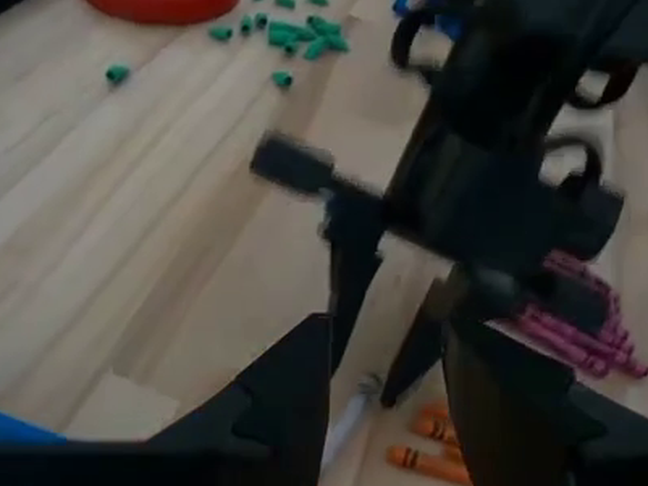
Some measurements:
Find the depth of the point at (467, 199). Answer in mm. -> Close to 201 mm.
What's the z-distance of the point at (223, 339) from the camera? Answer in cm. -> 28.7 cm.
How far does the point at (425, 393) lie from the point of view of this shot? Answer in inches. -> 11.1 in.
